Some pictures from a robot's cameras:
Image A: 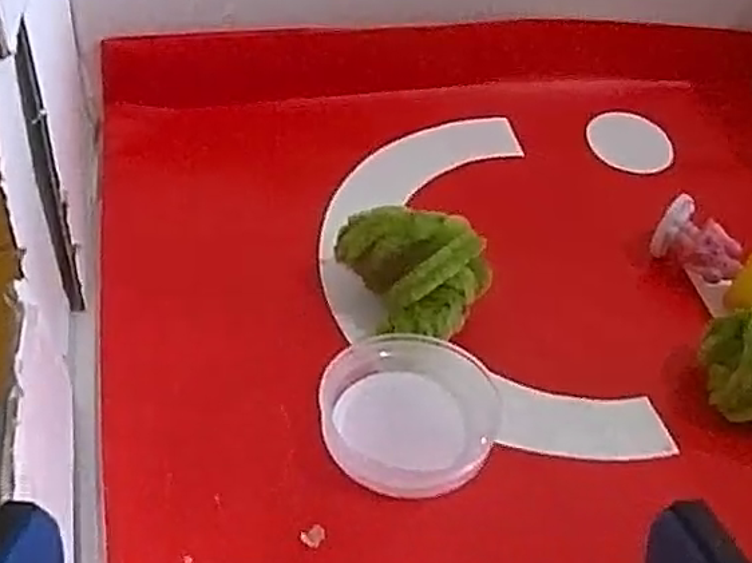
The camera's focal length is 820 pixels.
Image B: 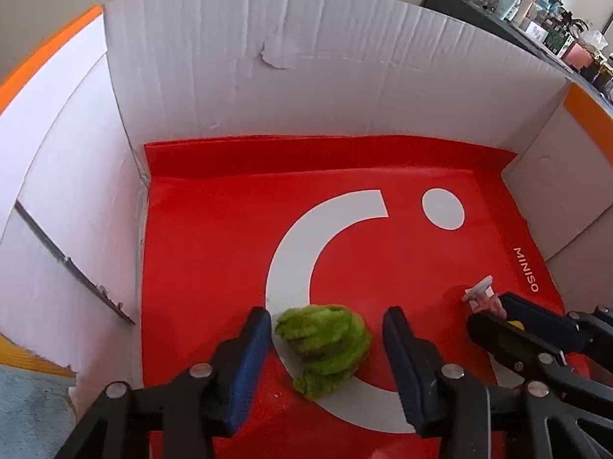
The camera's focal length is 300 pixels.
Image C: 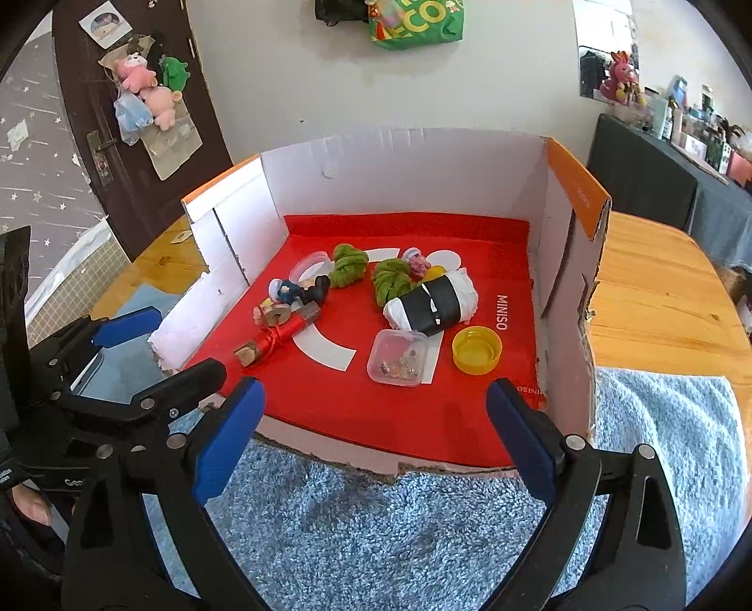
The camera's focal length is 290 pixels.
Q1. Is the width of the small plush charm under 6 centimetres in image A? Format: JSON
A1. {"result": true}

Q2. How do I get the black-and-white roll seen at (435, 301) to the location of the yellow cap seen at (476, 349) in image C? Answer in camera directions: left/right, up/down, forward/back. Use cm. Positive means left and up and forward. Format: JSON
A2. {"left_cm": -2.2, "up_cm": -2.9, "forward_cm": -1.9}

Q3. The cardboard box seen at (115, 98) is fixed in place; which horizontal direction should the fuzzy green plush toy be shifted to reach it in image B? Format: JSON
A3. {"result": "left"}

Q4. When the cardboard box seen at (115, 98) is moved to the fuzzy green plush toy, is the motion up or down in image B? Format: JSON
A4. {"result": "down"}

